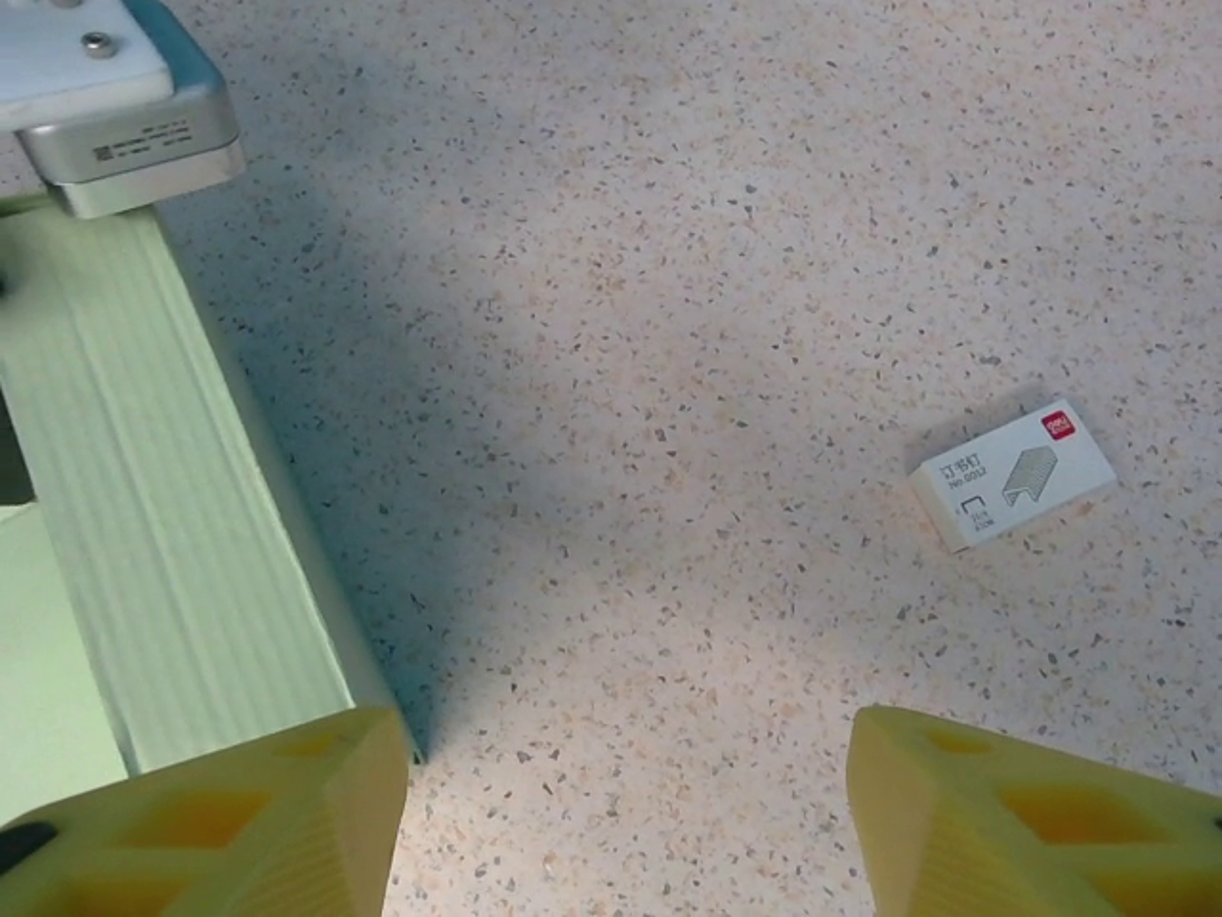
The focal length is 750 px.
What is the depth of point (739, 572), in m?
0.246
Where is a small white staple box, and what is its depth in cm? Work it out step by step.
Position in the image: (1037, 463)
Edges: (928, 513), (1091, 439)
Apparent span = sqrt((1091 - 928)**2 + (513 - 439)**2) = 179 px
Real span ~ 5.7 cm
Distance = focal length * real span / apparent span = 750 * 5.7 / 179 = 23.9 cm
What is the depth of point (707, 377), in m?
0.266
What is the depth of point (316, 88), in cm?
30.7
